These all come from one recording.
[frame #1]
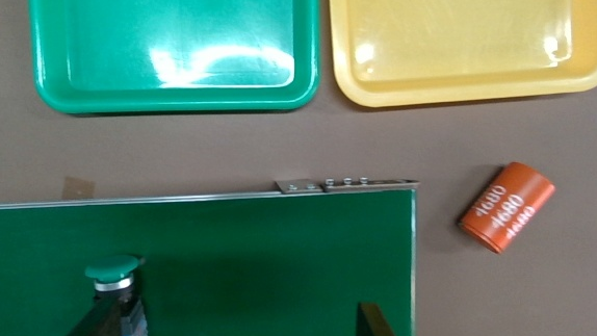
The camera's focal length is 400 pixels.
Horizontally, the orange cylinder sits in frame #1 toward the right.
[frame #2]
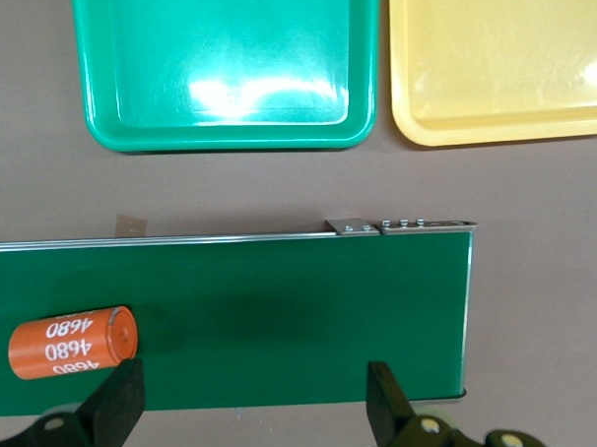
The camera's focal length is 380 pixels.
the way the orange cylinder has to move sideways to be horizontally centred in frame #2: right.
